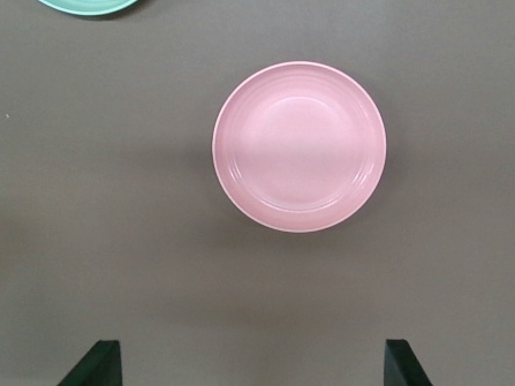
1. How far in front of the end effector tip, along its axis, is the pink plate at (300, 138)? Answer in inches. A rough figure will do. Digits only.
15
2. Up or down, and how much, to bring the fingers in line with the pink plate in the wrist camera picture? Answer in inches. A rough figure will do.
up 3
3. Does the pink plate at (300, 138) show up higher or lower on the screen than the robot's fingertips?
higher
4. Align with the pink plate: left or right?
right
